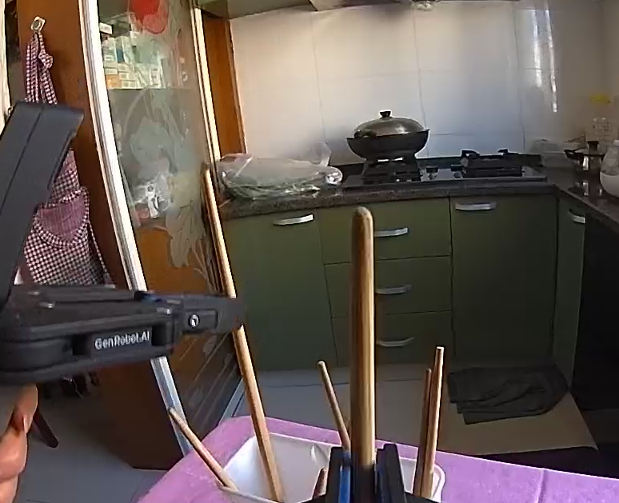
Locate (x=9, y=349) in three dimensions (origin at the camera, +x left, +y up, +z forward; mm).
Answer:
(100, -27, 139)

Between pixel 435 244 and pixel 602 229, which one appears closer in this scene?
pixel 602 229

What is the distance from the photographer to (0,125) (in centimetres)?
119.0

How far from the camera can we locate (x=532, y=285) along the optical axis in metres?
1.714

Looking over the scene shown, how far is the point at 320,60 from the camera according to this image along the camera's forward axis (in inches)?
83.78

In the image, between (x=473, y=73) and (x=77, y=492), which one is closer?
(x=77, y=492)

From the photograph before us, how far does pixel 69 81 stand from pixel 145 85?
0.999 ft

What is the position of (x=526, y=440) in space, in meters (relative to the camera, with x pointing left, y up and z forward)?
(-0.733, -0.618, 1.455)

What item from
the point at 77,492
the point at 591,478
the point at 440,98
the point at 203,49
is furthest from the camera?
the point at 440,98

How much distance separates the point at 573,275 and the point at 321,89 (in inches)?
52.59

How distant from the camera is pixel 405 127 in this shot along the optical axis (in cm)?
182.3

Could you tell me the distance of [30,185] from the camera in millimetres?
156

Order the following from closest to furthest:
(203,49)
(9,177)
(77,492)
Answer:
(9,177)
(77,492)
(203,49)

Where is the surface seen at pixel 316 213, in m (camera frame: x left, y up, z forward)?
(-0.023, 0.135, 1.769)

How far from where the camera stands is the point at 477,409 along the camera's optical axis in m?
1.665

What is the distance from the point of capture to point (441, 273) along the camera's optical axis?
1760mm

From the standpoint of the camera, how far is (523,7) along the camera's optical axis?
1917 mm

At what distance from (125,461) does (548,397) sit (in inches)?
64.41

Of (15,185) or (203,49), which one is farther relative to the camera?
(203,49)

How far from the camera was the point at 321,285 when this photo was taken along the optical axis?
1854 mm

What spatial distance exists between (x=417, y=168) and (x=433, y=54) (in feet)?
1.976

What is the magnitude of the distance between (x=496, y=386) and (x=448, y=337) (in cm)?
27.3

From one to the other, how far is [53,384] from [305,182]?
5.394 ft
